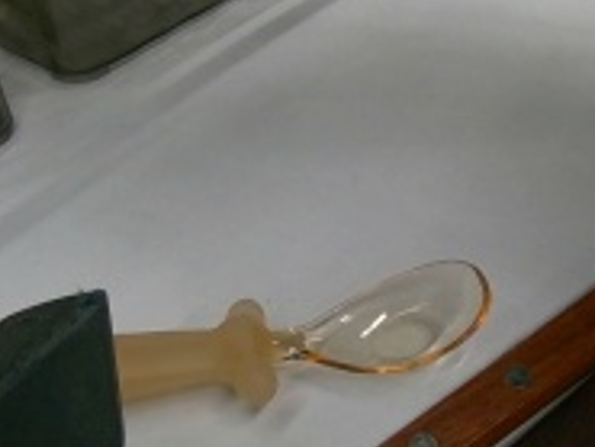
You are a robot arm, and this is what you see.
What is the true 3D distance from the surface at (x=336, y=262) to the translucent spoon at pixel (x=390, y=323)?
=> 25 millimetres.
What is the direct line distance between the surface at (x=471, y=204) and the surface at (x=590, y=36)?
(A) 188 millimetres (B) 120 millimetres
=> B
Measure how far the surface at (x=197, y=104) and the surface at (x=567, y=406) are from each other.
(A) 95 millimetres (B) 150 millimetres
=> B
What's the distance from my viewpoint to the translucent spoon at pixel (x=390, y=323)?
(A) 170 millimetres (B) 88 millimetres (C) 327 millimetres
=> A
Could you estimate how far the surface at (x=197, y=104) is from the camera?
(A) 397 millimetres (B) 235 millimetres (C) 1134 millimetres (D) 671 millimetres
=> B
